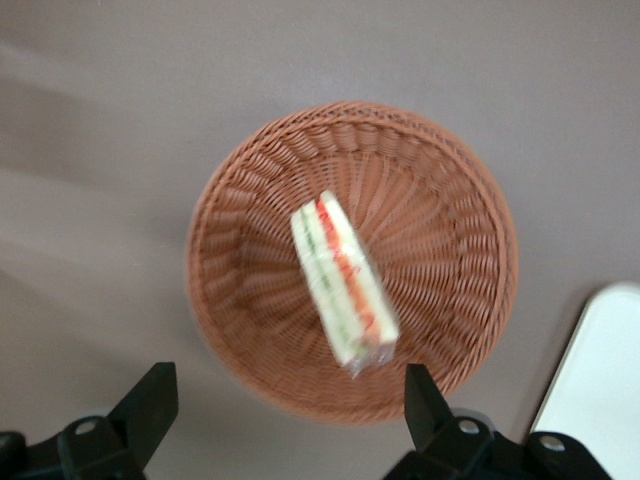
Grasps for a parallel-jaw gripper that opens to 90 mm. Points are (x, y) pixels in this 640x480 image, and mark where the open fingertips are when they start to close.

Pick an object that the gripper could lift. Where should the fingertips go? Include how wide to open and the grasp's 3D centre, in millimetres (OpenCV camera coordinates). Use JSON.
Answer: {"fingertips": [[315, 324], [395, 290]], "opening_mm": 68, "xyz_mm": [25, 49, 302]}

